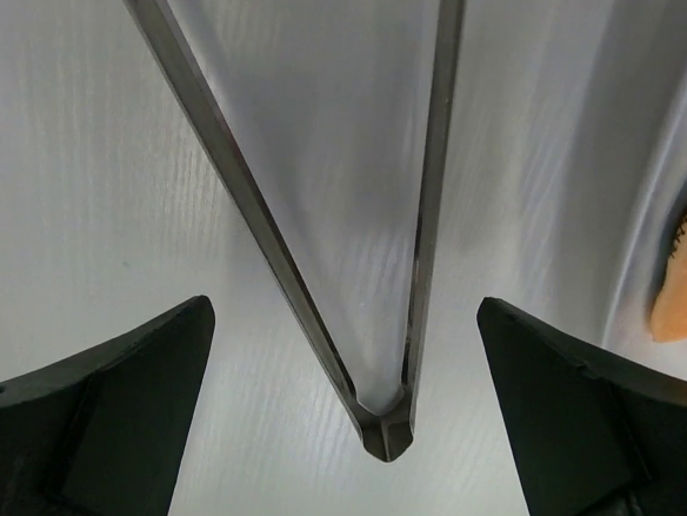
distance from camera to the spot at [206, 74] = 139 mm.
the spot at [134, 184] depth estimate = 156 mm.
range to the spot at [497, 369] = 138 mm.
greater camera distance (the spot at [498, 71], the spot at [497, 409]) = The spot at [497, 409].
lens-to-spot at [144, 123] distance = 146 mm.
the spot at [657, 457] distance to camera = 66 mm.
